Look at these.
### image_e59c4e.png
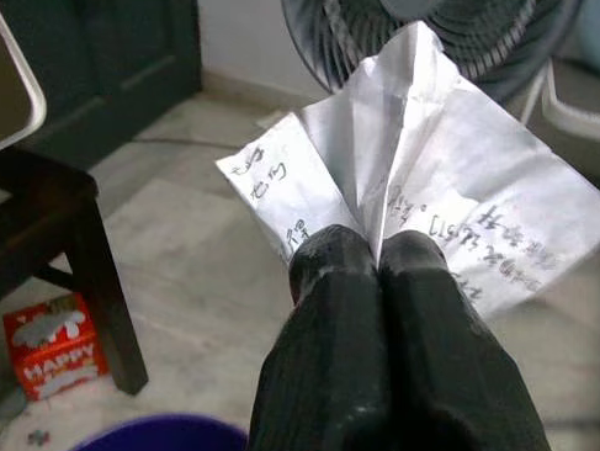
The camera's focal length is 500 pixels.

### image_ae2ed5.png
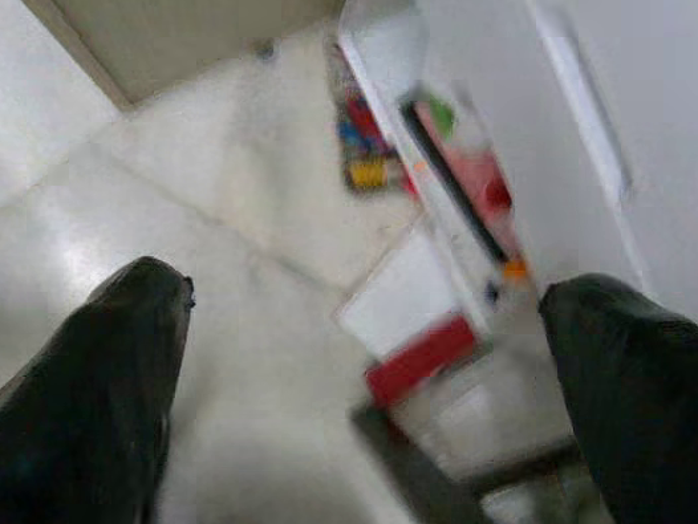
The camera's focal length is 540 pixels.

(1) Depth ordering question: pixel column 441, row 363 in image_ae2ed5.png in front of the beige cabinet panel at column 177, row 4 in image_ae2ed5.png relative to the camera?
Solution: nope
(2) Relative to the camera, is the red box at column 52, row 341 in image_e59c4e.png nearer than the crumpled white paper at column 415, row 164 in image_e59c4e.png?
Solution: nope
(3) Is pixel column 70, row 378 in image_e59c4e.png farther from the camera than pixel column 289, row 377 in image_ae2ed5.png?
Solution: yep
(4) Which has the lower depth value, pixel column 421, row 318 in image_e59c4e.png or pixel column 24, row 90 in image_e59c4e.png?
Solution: pixel column 421, row 318 in image_e59c4e.png
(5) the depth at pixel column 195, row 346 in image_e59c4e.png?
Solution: 0.935 m
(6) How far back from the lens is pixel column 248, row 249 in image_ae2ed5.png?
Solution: 0.635 m
